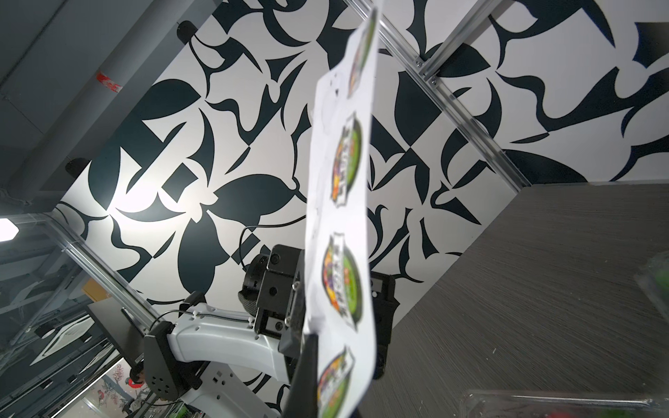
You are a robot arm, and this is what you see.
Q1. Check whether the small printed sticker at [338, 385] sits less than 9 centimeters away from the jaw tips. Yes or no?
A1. yes

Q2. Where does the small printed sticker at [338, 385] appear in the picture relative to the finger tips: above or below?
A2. below

